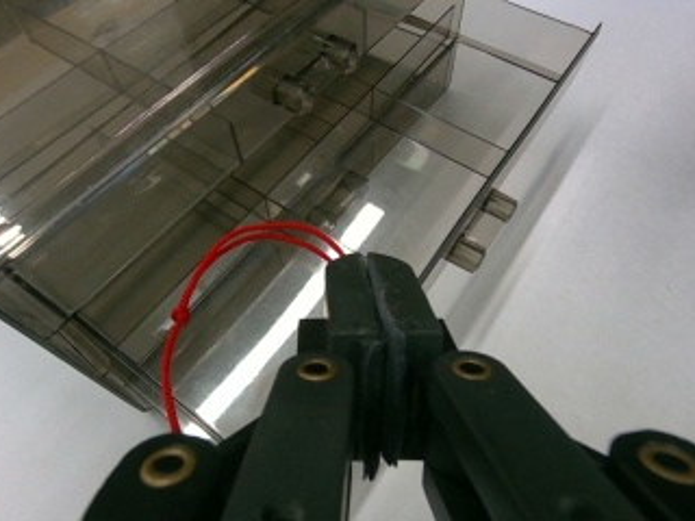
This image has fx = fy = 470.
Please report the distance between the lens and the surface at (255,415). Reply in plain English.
The camera sees the surface at (255,415) at a depth of 0.188 m.
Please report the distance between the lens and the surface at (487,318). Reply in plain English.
The camera sees the surface at (487,318) at a depth of 0.210 m.
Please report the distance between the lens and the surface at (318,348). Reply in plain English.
The camera sees the surface at (318,348) at a depth of 0.088 m.
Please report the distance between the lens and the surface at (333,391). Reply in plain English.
The camera sees the surface at (333,391) at a depth of 0.067 m.
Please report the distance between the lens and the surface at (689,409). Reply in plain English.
The camera sees the surface at (689,409) at a depth of 0.188 m.
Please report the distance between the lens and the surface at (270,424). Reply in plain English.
The camera sees the surface at (270,424) at a depth of 0.060 m.
